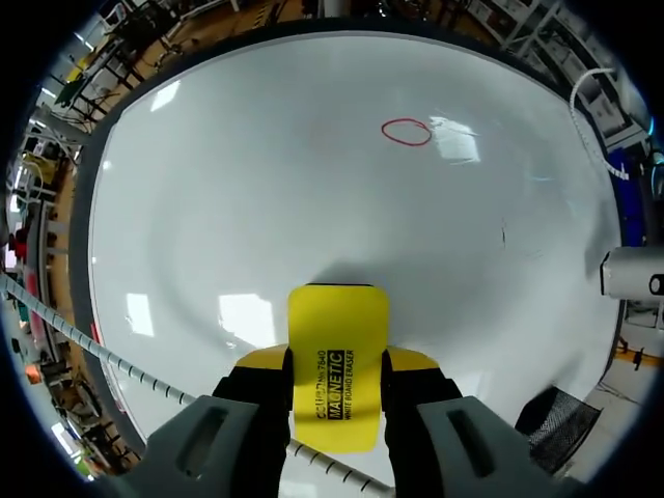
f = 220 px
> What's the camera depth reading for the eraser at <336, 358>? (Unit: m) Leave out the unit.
0.092
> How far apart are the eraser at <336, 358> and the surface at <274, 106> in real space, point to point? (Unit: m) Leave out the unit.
0.180
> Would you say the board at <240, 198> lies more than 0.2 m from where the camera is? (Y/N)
N
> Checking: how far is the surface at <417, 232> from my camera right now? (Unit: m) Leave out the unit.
0.136
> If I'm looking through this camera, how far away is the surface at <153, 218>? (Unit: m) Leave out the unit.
0.139
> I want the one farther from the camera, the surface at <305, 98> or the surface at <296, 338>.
surface at <305, 98>
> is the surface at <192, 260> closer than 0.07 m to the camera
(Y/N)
N
